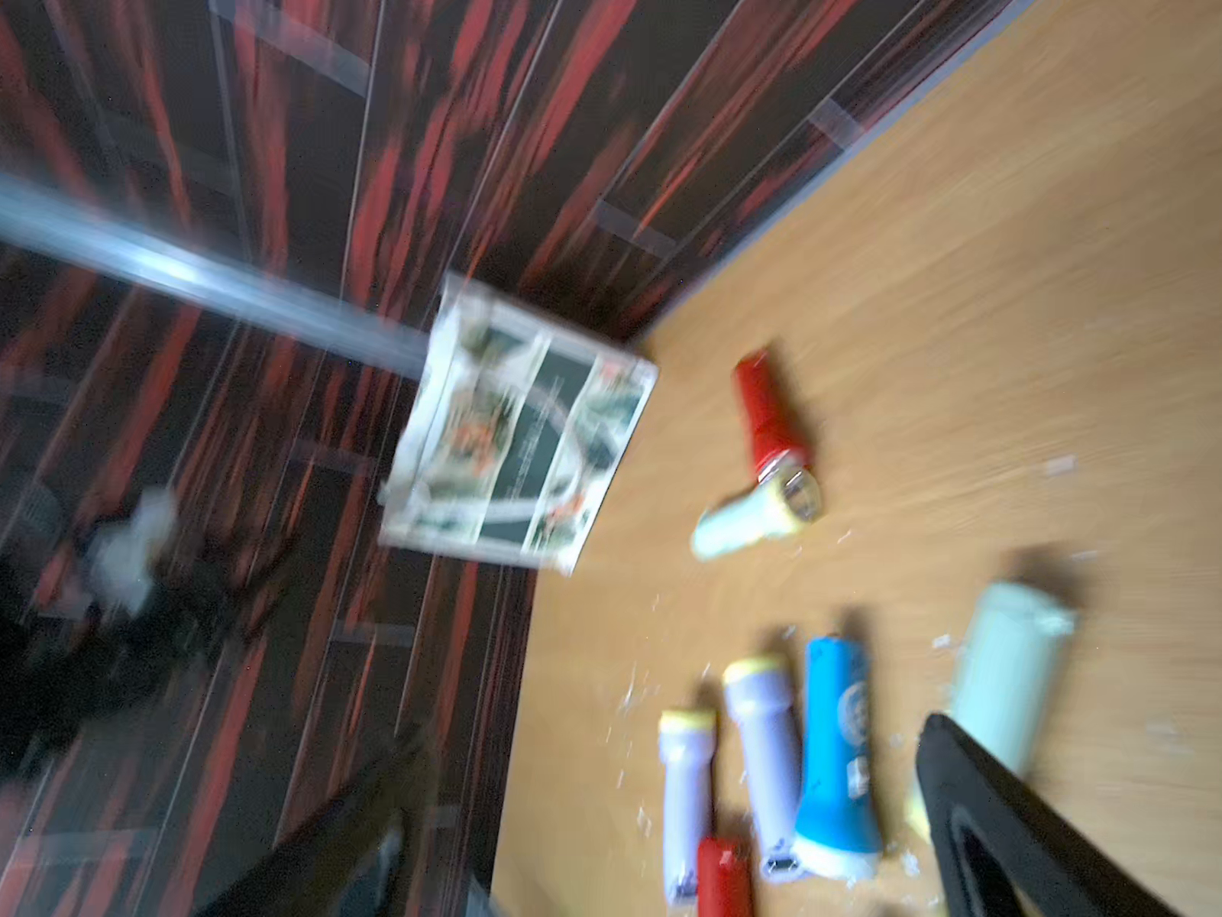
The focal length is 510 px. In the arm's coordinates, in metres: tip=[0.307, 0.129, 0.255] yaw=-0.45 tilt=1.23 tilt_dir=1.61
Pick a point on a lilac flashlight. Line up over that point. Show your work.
Lilac flashlight: pixel (756, 679)
Where the gripper would land: (1118, 766)
Error right in the picture: about -0.182 m
Error up in the picture: about 0.050 m
Picture right, in the arm's axes = (cos(yaw), sin(yaw)) = (cos(-0.45), sin(-0.45)) = (0.900, -0.435)
Picture up, in the arm's axes = (-sin(yaw), cos(yaw)) = (0.435, 0.900)
Move = error right * picture right + error up * picture up = -0.182 * (0.900, -0.435) + 0.050 * (0.435, 0.900) = (-0.142, 0.124) m
Target = tip + move = (0.307, 0.129) + (-0.142, 0.124) = (0.165, 0.253) m
Distance to move = sqrt((-0.142)^2 + 0.124^2) = 0.189 m
Lined up before the move (within 0.02 m)? 0.189 >= 0.02, so no
